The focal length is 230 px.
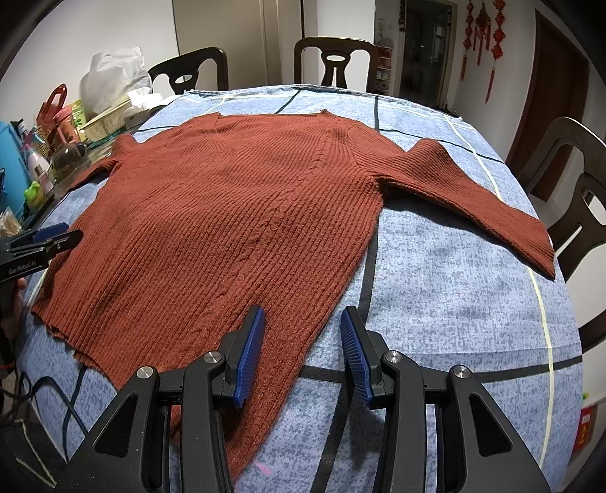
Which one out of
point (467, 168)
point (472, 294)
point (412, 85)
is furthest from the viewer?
point (412, 85)

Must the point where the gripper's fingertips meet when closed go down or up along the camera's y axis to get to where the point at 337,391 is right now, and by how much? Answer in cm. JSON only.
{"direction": "down", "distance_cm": 3.1}

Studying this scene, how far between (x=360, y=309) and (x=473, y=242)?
11.6cm

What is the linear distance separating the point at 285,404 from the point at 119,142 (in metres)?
0.429

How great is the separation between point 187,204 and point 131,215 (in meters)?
0.056

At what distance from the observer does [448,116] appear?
374mm

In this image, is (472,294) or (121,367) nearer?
(121,367)

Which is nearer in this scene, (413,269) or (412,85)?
(413,269)

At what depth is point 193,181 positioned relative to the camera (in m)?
0.203

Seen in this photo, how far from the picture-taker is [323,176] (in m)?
0.189

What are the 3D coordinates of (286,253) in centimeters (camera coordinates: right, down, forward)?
(-0.9, -0.1, 14.3)

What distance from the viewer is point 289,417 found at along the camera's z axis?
92mm

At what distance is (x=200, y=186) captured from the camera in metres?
0.195

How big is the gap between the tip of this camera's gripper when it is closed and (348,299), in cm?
2.9

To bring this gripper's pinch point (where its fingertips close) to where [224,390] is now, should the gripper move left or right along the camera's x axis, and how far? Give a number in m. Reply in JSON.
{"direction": "left", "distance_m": 0.026}

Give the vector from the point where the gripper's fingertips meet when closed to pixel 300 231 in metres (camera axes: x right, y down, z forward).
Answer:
(-0.001, -0.052, 0.021)

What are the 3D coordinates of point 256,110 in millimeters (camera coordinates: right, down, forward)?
(-79, -255, 352)

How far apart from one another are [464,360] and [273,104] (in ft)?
1.500

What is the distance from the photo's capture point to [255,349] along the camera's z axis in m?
0.095

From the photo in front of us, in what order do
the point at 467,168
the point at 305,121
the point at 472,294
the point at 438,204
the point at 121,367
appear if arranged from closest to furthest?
the point at 121,367 → the point at 472,294 → the point at 438,204 → the point at 467,168 → the point at 305,121

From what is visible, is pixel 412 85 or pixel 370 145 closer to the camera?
pixel 370 145

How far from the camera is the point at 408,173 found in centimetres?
18.4

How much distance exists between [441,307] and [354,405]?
0.078 metres

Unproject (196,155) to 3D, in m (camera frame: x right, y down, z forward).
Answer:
(-0.128, -0.121, 0.247)

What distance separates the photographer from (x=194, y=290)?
129 millimetres

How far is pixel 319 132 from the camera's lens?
0.858ft

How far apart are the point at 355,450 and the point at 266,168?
0.749 feet
